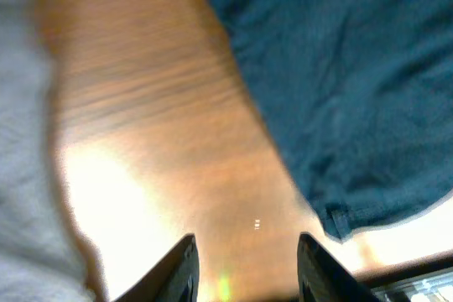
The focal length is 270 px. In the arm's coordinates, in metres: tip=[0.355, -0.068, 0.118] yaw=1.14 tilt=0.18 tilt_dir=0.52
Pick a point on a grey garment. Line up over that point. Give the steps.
Grey garment: at (32, 261)
Going straight down, the gripper lands at: (223, 105)
Error right in the image ≈ -0.163 m
Error up in the image ≈ -0.117 m
Image right, in the arm's axes = (cos(yaw), sin(yaw)) = (cos(1.14), sin(1.14)) = (0.418, 0.909)
Image up, in the arm's axes = (-sin(yaw), cos(yaw)) = (-0.909, 0.418)
Move = error right × image right + error up × image up = -0.163 × (0.418, 0.909) + (-0.117) × (-0.909, 0.418) = (0.038, -0.197) m
Goal = tip + move = (0.355, -0.068) + (0.038, -0.197) = (0.393, -0.265) m
Distance to move = √(0.038² + (-0.197)²) = 0.201 m
Lined up to begin with (within 0.02 m)? 0.201 ≥ 0.02, so no
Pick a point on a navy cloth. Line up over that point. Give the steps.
Navy cloth: at (380, 76)
Going straight down, the gripper lands at: (223, 105)
Error right in the image ≈ 0.121 m
Error up in the image ≈ 0.018 m
Image right, in the arm's axes = (cos(yaw), sin(yaw)) = (cos(1.14), sin(1.14)) = (0.418, 0.909)
Image up, in the arm's axes = (-sin(yaw), cos(yaw)) = (-0.909, 0.418)
Move = error right × image right + error up × image up = 0.121 × (0.418, 0.909) + 0.018 × (-0.909, 0.418) = (0.034, 0.118) m
Goal = tip + move = (0.355, -0.068) + (0.034, 0.118) = (0.389, 0.050) m
Distance to move = √(0.034² + 0.118²) = 0.123 m
Lined up to begin with (within 0.02 m)? 0.123 ≥ 0.02, so no
